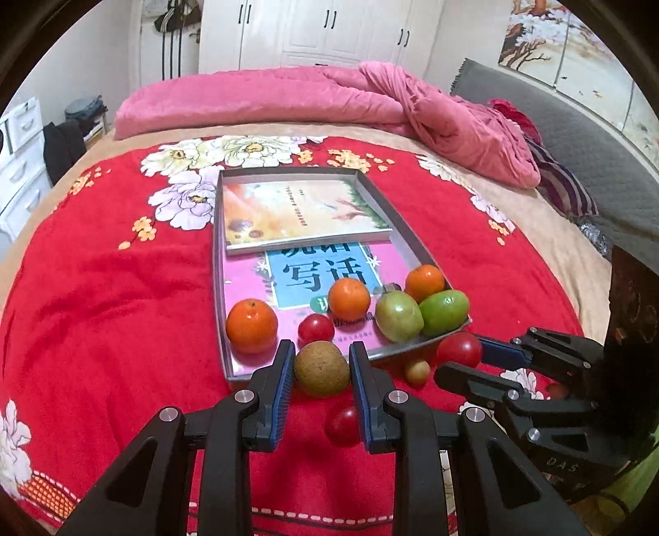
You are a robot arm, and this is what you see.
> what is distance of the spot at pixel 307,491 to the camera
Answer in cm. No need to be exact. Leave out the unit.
14
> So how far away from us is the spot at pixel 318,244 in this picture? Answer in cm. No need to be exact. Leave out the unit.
29
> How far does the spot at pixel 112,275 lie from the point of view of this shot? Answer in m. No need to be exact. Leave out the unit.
0.21
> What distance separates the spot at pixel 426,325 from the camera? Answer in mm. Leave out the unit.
213
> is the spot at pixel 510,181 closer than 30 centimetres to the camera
no
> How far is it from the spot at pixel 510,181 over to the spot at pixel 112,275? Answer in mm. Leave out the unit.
1003
